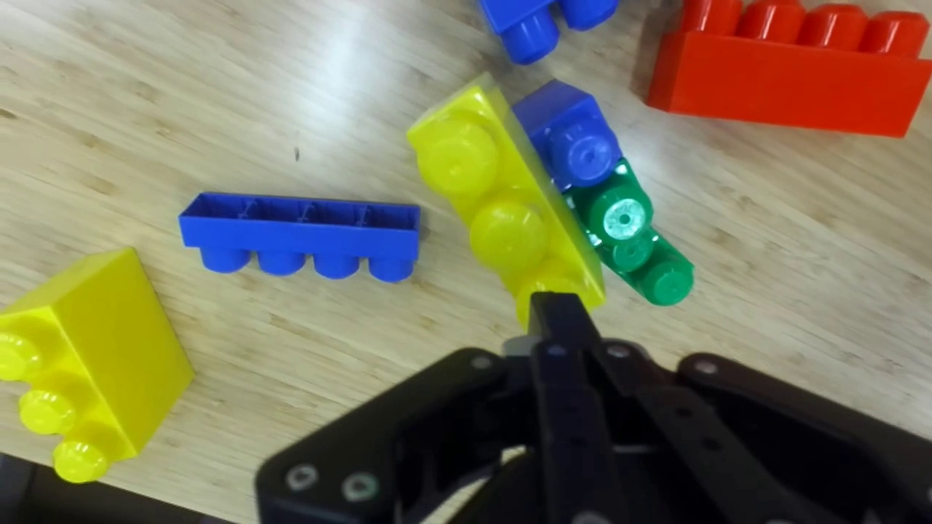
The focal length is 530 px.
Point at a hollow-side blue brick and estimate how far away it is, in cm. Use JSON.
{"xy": [298, 232], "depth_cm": 30.1}
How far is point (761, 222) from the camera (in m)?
0.325
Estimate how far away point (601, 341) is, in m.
0.134
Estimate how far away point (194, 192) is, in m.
0.319
